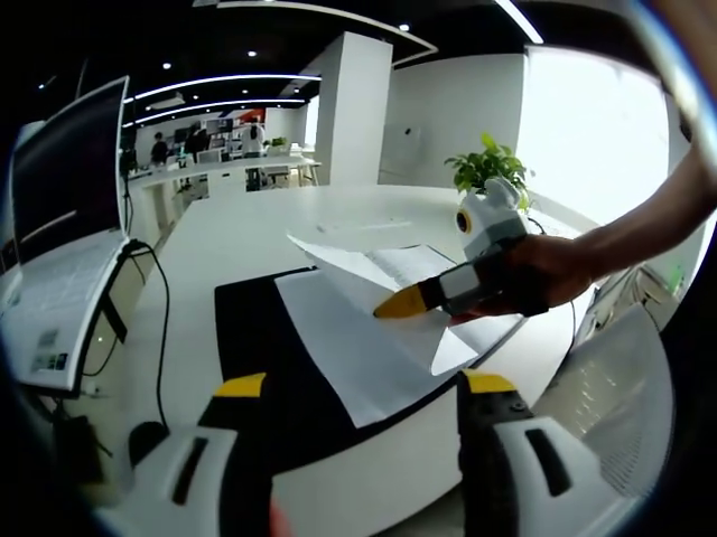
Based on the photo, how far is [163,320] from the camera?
26.5cm

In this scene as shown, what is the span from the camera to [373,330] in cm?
31.1

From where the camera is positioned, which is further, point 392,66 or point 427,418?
point 392,66

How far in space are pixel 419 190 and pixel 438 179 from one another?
78.26 inches

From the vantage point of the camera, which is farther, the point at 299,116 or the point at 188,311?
the point at 299,116

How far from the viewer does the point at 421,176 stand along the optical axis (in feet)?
10.48

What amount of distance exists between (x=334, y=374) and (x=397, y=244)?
1.287 feet

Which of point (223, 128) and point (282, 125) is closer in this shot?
point (223, 128)

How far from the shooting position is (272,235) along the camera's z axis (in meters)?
0.56

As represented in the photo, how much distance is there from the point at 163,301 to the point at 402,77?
4.32m

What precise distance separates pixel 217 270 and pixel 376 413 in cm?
38.7

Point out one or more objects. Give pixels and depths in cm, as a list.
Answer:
- potted plant (490,170): 80.6 cm

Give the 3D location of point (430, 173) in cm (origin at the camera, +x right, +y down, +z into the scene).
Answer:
(95.0, -132.5, 304.4)

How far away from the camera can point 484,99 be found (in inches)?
80.31

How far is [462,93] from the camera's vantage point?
2260 mm

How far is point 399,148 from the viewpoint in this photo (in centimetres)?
332.0

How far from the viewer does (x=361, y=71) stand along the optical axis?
2.20m

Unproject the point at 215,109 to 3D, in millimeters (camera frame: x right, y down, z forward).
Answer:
(-4153, -4483, 4532)
